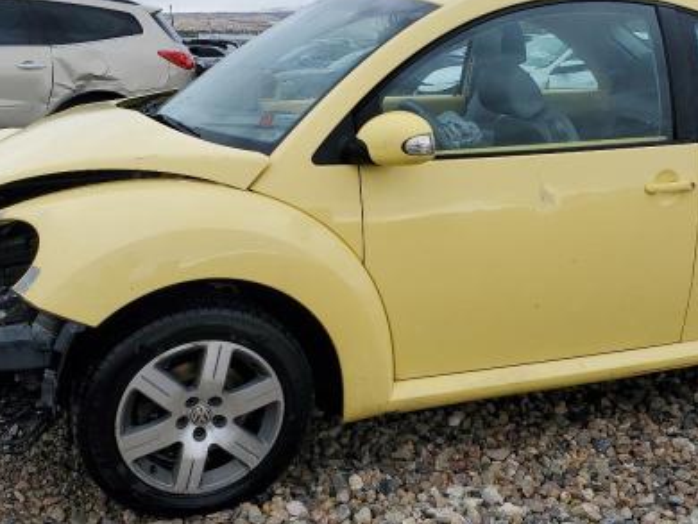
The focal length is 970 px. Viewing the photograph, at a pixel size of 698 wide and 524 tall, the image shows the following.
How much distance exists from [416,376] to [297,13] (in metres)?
1.66

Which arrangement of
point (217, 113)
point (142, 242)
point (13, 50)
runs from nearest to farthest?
point (142, 242) → point (217, 113) → point (13, 50)

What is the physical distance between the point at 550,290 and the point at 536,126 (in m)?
0.56

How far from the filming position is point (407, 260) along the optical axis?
10.1ft

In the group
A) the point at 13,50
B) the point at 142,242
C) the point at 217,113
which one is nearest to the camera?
the point at 142,242

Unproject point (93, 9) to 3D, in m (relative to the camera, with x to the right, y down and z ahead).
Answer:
(-2.46, -2.44, 9.58)

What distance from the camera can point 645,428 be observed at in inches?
144

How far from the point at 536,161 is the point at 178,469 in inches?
59.9

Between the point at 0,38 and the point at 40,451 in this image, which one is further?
the point at 0,38

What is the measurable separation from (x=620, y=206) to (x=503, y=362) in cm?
67

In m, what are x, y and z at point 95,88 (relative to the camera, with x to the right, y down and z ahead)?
(-2.41, -1.66, 9.45)

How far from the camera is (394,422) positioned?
372 centimetres

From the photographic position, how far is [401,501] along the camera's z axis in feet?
10.5

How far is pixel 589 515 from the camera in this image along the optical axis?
10.1 feet

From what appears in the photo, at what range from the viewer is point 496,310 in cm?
323

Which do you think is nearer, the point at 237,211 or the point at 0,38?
the point at 237,211

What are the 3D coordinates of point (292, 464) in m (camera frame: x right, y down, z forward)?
(-0.20, 0.71, 3.43)

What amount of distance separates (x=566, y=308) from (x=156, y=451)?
1.44 meters

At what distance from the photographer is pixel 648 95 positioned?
3407mm

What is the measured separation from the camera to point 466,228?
311cm

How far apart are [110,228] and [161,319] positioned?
0.30 meters

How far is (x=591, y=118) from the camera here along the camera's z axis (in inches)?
131

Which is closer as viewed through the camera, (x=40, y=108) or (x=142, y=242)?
(x=142, y=242)
